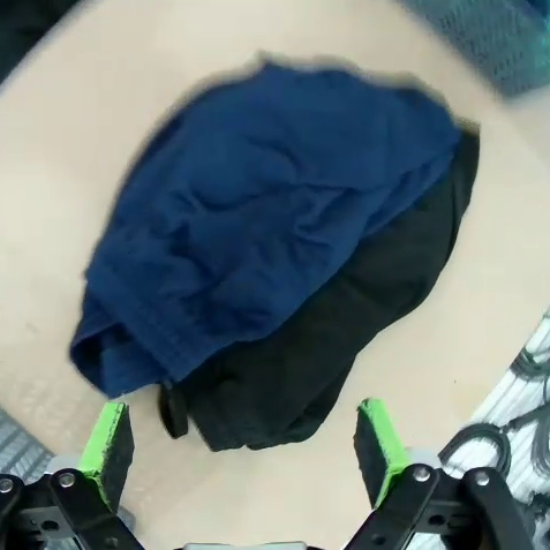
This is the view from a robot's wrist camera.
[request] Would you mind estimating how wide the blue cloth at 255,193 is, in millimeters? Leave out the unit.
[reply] 181
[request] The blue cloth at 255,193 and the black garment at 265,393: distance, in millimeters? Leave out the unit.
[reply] 155
